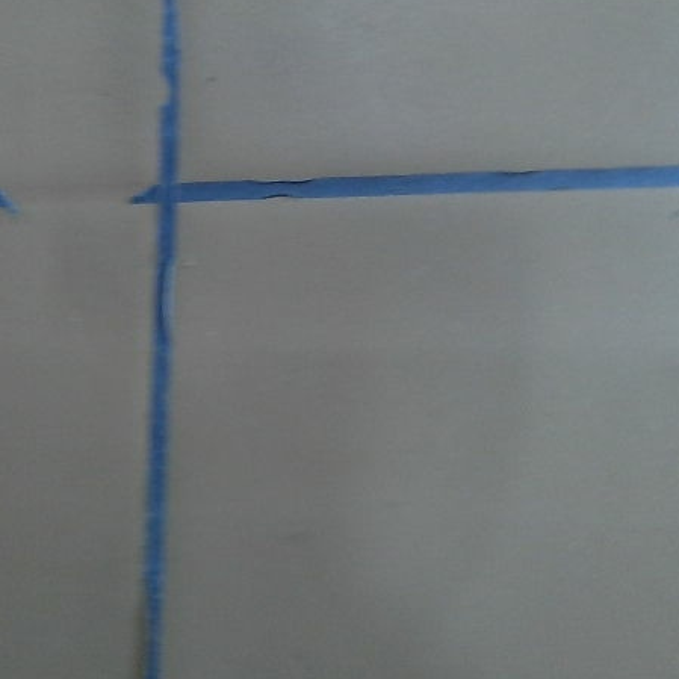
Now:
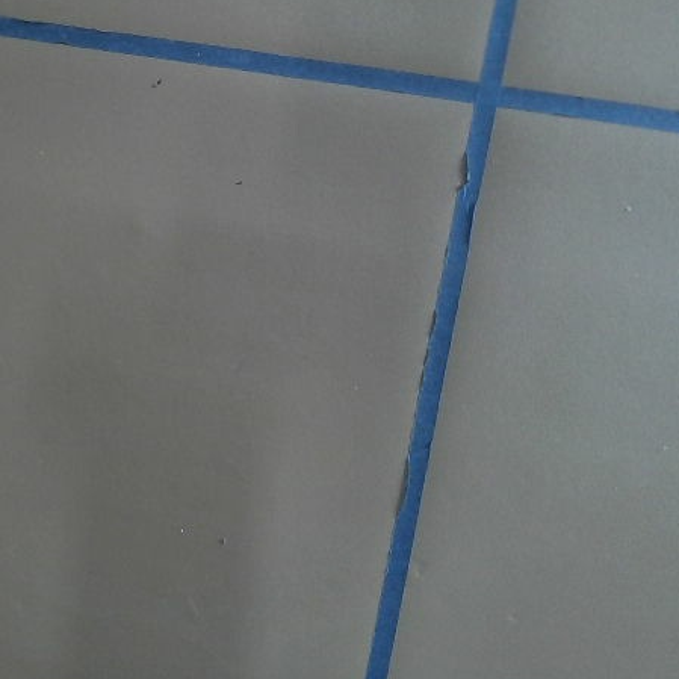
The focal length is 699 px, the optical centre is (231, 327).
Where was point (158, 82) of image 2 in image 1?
[678, 212]
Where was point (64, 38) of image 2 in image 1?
[562, 183]
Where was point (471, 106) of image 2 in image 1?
out of view
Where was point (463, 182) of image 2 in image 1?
out of view
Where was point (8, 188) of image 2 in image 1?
[530, 352]
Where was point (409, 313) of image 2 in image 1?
out of view
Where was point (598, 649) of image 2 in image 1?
out of view
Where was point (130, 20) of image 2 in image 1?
[633, 153]
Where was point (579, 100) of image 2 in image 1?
out of view
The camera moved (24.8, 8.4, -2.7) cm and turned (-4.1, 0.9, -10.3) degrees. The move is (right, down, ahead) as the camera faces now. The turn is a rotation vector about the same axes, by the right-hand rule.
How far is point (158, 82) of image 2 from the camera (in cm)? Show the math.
Match in image 1: (678, 212)
Lens distortion: small
With the camera's turn undone = (678, 212) rotated by (4.1, -0.9, 10.3) degrees = (685, 243)
Disparity in x = 685 - 158 = 527 px
Pixels from centre = 685 - 231 = 454 px
Depth = (focal length * move right - pixels from centre * move ahead) / disparity = (699 * 24.8 - 454 * (-2.7)) / 527 = (17335.2 - (-1225.8)) / 527 = 18561 / 527 = 35.2 cm
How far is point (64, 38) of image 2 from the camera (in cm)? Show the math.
Match in image 1: (562, 183)
Lens distortion: small
With the camera's turn undone = (562, 183) rotated by (4.1, -0.9, 10.3) degrees = (578, 193)
Disparity in x = 578 - 64 = 514 px
Pixels from centre = 578 - 231 = 347 px
Depth = (focal length * move right - pixels from centre * move ahead) / disparity = (699 * 24.8 - 347 * (-2.7)) / 514 = (17335.2 - (-936.9)) / 514 = 18272.1 / 514 = 35.5 cm
